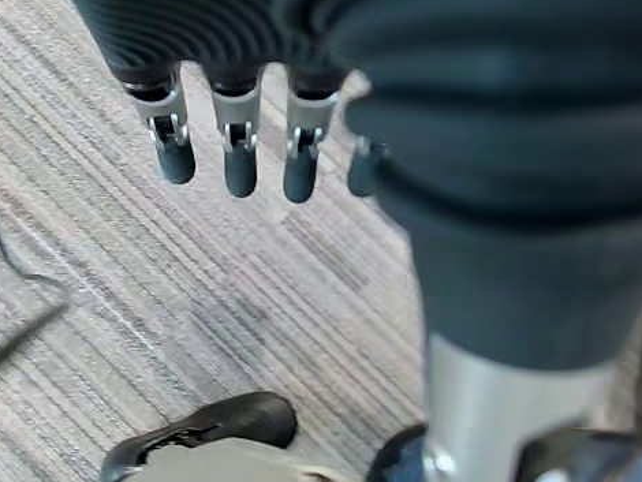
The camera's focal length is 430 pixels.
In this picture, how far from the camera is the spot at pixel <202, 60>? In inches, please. It's 3.7 inches away.
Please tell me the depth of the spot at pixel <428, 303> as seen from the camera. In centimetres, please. It's about 6.4 centimetres away.
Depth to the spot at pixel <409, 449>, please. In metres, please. It's roughly 0.417 metres from the lens.
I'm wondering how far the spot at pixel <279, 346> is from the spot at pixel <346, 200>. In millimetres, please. Estimated: 187 millimetres.
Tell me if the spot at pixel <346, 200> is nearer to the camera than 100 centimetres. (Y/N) Y
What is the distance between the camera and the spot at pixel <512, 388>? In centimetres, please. I'd say 6.3 centimetres.
